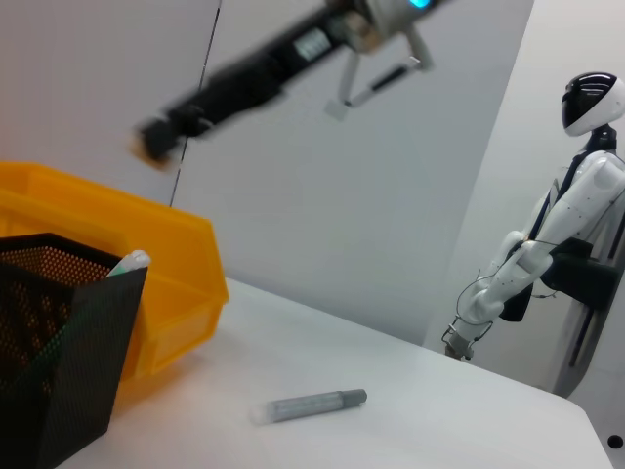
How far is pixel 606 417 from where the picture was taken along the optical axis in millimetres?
1889

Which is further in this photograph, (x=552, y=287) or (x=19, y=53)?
(x=552, y=287)

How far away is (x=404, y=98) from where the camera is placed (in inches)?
30.28

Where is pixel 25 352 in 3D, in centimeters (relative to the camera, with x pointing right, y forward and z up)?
(-14.1, 30.2, -5.8)

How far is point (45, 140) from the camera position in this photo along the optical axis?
0.690m

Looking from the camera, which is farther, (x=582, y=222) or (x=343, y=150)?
(x=582, y=222)

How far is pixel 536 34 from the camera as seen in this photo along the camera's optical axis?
2.257m

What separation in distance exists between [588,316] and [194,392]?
178.0 cm

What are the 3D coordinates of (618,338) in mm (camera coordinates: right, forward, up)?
(967, 1861, -314)

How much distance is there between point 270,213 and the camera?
32.61 inches

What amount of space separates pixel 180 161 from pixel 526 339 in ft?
5.744

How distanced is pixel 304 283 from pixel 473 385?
0.869 ft

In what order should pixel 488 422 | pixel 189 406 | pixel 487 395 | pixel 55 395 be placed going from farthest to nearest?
pixel 487 395
pixel 488 422
pixel 189 406
pixel 55 395

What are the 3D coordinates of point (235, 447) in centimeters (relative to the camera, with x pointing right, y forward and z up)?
(-4.7, 40.1, -14.1)

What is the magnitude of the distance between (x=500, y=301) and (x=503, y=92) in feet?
3.995

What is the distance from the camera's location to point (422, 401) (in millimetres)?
576

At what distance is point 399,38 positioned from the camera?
0.765 m

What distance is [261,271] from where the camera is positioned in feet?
2.752

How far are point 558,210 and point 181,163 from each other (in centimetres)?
129.6

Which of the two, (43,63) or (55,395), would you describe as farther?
(43,63)

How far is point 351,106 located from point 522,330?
1.706m

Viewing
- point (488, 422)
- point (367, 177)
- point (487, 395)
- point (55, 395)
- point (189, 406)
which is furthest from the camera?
point (367, 177)

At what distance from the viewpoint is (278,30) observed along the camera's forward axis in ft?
2.632
